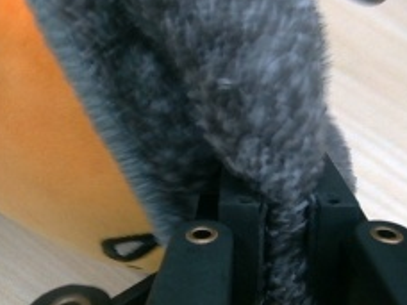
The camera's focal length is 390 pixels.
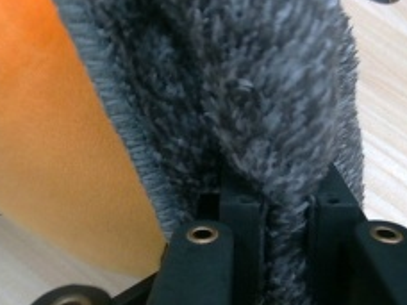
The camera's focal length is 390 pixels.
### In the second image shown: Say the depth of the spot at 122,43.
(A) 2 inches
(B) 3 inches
B

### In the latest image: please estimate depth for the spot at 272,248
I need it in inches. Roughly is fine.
3 inches.

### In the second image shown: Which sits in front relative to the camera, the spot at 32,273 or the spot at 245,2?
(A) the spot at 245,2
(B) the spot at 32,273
A

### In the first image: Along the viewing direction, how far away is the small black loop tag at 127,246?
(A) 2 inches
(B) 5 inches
B

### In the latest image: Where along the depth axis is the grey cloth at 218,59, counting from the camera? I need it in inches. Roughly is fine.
3 inches.

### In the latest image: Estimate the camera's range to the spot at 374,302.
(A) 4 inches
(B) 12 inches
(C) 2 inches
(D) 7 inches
C

